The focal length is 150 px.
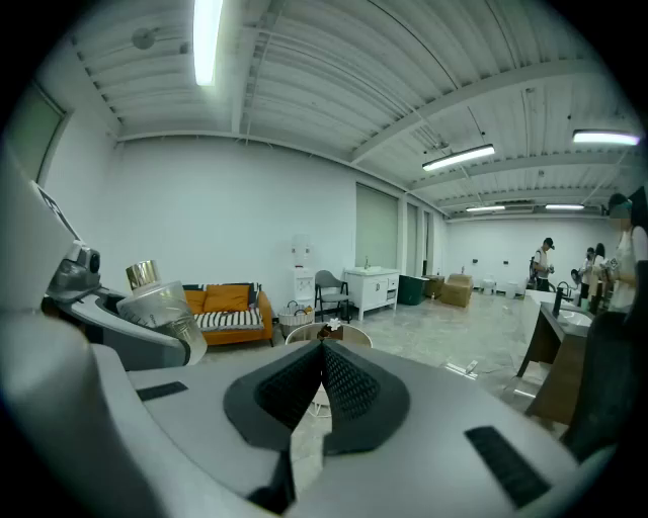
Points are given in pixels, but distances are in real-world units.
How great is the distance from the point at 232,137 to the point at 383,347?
337.9cm

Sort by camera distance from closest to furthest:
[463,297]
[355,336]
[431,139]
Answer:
[355,336] < [431,139] < [463,297]

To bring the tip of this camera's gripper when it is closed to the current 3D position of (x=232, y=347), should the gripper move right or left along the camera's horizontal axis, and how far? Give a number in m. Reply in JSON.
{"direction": "left", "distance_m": 1.021}

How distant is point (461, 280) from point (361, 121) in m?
3.943

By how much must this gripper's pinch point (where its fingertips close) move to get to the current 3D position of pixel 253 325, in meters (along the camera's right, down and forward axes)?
(-0.688, 0.573, 1.275)

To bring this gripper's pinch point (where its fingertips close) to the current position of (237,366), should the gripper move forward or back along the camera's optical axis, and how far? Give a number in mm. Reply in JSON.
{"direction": "back", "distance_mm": 33}

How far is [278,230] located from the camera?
2.118m

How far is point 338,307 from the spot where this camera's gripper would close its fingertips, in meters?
2.572

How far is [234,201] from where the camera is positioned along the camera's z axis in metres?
1.796

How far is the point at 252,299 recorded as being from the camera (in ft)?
6.068

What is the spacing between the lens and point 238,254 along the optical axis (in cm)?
187.8

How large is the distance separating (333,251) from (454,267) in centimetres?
519.9

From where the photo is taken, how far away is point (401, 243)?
11.955ft

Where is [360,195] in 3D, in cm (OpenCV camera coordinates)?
(78.9, -140.9, 303.1)

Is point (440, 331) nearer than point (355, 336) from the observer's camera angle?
No

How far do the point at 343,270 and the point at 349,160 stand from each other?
77.76 inches

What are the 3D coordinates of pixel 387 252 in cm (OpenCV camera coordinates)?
(154.4, -24.0, 354.2)

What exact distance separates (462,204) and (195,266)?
6.366 meters

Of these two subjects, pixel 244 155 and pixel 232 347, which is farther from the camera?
pixel 244 155

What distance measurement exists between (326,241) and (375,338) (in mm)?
1624

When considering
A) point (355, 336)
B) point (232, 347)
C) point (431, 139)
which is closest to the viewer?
point (355, 336)

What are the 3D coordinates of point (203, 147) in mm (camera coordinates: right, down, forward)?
(-1671, -1600, 1485)

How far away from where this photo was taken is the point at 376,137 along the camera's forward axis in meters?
1.853

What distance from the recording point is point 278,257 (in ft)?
7.030

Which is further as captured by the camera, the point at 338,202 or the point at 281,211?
the point at 338,202

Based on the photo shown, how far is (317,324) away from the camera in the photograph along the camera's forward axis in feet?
4.077

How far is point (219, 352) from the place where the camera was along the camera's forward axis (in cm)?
132.1
